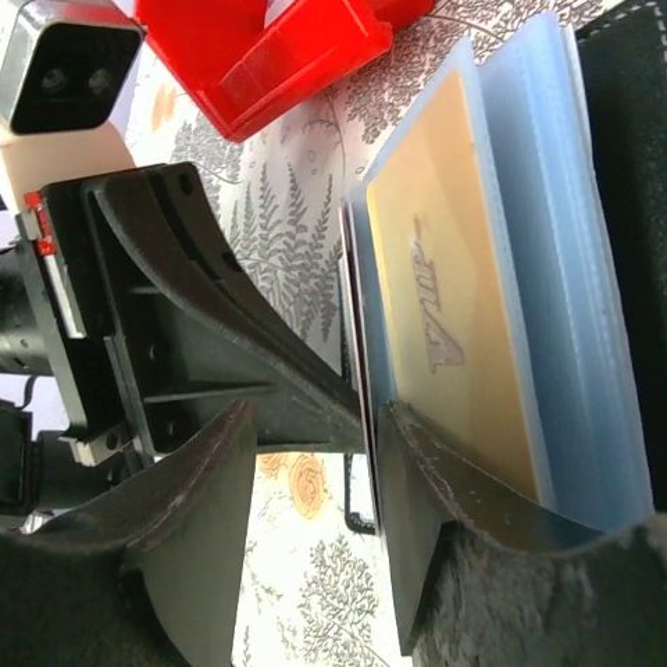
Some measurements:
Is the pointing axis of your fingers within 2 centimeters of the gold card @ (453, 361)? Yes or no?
No.
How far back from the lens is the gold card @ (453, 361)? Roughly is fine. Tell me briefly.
Estimated at 13 centimeters.
